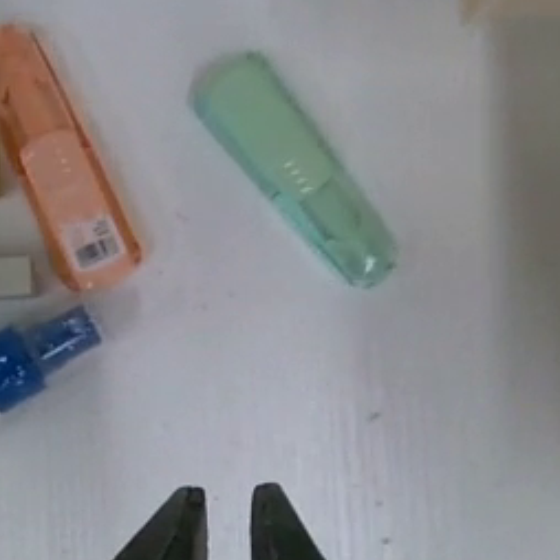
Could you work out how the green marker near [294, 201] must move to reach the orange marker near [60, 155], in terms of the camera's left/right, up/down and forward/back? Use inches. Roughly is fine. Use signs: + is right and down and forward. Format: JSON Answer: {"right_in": -3, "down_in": 0, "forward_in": -1}
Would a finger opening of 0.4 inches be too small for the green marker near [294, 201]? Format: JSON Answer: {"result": true}
